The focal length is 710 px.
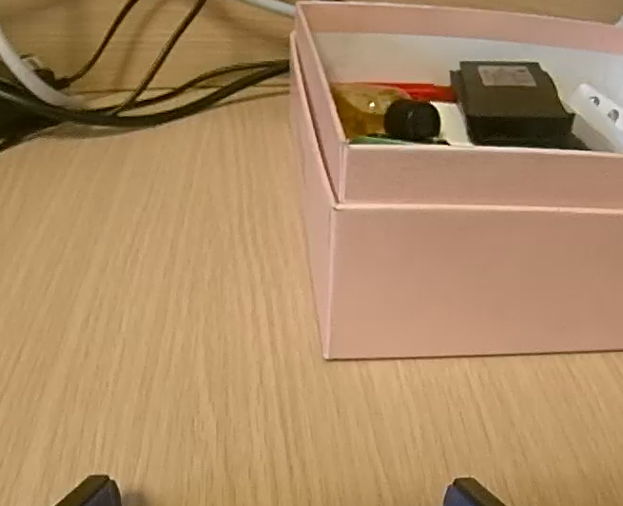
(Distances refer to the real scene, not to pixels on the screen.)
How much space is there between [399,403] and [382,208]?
0.055 m

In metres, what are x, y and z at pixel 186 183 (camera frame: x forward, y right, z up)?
(0.313, -0.055, 0.031)

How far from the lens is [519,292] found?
20.1 centimetres

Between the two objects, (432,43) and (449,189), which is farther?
(432,43)

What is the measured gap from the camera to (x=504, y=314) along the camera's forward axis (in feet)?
0.674

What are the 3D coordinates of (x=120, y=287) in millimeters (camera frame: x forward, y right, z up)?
(241, -66, -11)

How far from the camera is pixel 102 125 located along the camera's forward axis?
0.362 m

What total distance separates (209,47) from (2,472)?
304 millimetres

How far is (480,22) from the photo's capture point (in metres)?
0.348

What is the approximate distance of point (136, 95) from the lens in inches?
15.19

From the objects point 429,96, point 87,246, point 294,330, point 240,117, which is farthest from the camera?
point 240,117

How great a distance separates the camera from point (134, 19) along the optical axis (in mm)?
399

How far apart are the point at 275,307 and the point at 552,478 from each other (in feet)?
0.342

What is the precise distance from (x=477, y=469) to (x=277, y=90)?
0.293 m

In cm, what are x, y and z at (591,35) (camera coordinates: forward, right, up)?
(35.2, 14.9, 11.9)

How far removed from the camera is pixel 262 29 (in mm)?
410

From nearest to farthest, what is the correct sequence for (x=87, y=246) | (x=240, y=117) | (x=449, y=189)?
(x=449, y=189) < (x=87, y=246) < (x=240, y=117)

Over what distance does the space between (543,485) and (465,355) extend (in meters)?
0.052

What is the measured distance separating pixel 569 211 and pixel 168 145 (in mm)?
217

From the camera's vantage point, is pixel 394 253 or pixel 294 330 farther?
pixel 294 330

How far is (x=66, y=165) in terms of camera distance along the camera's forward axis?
0.328 metres

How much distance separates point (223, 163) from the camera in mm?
332
